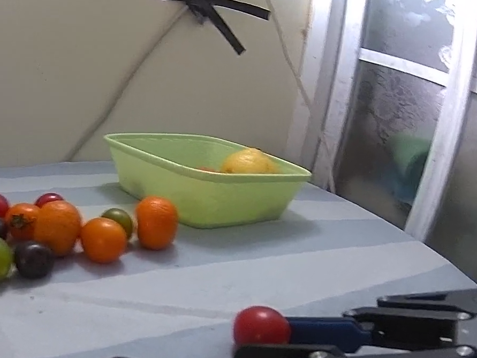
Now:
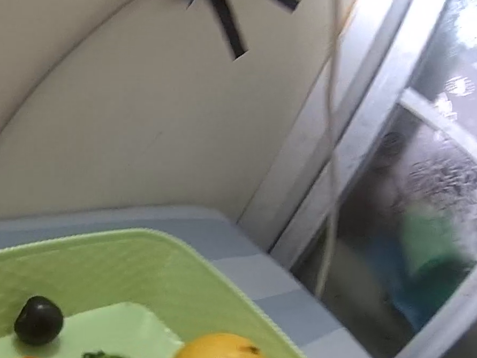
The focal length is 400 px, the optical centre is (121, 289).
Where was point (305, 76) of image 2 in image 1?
[293, 60]
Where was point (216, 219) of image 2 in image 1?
hidden
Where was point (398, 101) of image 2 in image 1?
[358, 58]
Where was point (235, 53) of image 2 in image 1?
[237, 51]
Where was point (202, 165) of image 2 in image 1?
[237, 128]
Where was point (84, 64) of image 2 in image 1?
[153, 65]
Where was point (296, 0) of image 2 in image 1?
[268, 11]
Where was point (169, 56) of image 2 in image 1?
[199, 57]
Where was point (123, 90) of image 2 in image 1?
[177, 79]
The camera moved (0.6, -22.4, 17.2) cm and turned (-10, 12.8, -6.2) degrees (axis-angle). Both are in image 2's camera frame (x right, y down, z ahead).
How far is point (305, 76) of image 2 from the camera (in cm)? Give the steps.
Match in image 1: (293, 60)
Lens distortion: too large to triangulate
Estimated depth ≈ 38.8 cm
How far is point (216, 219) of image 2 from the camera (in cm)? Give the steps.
Match in image 1: hidden, so can't triangulate
Estimated depth ≈ 44.4 cm
